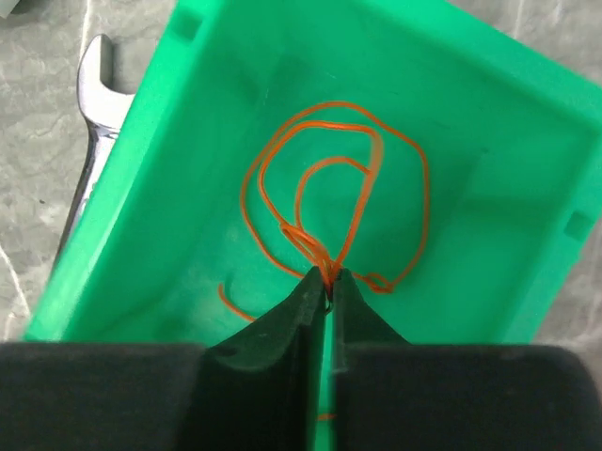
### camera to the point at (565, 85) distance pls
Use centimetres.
9.7 centimetres

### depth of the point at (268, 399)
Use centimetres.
4.9 centimetres

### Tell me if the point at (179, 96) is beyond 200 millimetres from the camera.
no

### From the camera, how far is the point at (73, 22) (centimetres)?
19.0 centimetres

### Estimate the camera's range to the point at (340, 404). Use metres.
0.030 metres

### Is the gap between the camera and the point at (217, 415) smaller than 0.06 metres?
yes

